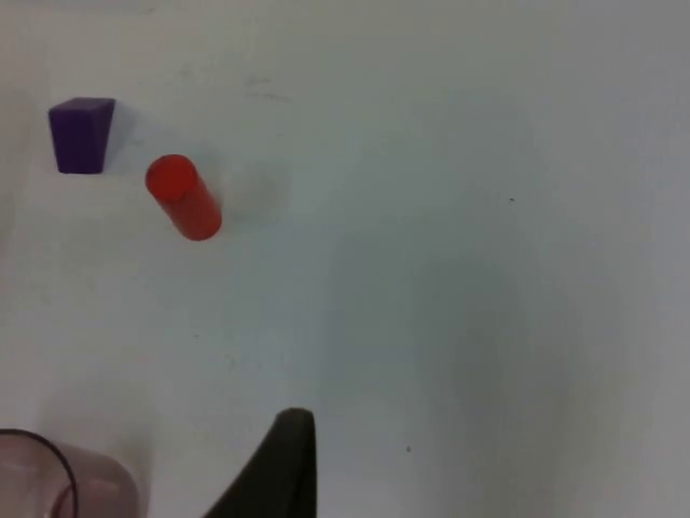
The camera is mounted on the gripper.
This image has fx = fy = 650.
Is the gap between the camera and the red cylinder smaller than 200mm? No.
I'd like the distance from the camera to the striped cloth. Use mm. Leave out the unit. Not in view.
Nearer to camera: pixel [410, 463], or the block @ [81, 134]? pixel [410, 463]
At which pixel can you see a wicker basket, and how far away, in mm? No wicker basket in view.
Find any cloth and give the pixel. Cloth not visible.
